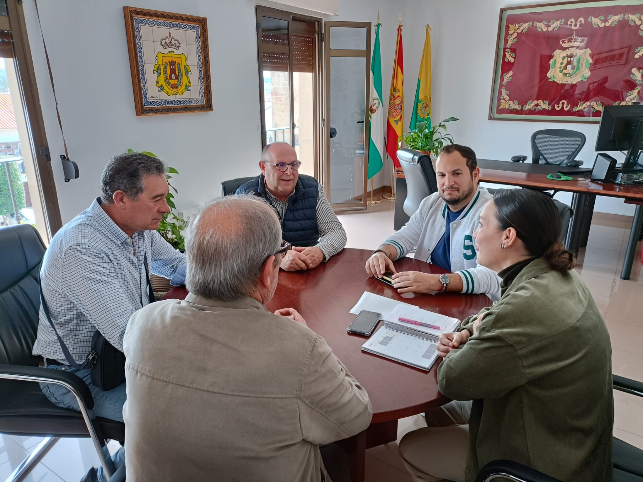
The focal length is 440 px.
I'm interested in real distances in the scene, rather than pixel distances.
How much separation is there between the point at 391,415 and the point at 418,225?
1237 mm

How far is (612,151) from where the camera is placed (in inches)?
173

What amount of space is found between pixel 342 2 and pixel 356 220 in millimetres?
2522

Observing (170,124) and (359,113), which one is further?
(359,113)

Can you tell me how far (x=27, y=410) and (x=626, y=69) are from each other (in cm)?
593

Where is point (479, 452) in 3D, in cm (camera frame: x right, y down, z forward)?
(41, 55, 114)

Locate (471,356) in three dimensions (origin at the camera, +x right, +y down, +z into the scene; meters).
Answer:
(0.36, 0.28, 1.05)

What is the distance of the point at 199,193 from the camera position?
389cm

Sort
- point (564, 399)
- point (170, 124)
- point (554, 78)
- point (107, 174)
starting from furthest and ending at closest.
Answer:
point (554, 78) > point (170, 124) > point (107, 174) > point (564, 399)

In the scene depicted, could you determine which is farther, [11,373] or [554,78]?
[554,78]

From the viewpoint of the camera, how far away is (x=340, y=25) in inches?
196

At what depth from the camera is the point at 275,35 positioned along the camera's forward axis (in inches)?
172

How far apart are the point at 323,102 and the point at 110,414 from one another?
14.3ft

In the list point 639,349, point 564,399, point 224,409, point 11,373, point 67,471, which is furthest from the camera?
point 639,349

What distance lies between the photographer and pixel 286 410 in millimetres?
805

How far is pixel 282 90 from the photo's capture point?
183 inches

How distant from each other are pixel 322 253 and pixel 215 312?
1.17 meters

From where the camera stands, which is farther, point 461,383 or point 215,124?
point 215,124

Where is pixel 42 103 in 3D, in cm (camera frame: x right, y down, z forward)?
(-169, -83, 268)

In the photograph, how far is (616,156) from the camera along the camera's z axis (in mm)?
5086

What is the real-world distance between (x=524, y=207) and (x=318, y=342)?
69 cm

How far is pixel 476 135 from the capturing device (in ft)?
18.9

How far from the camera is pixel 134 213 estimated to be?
1529mm
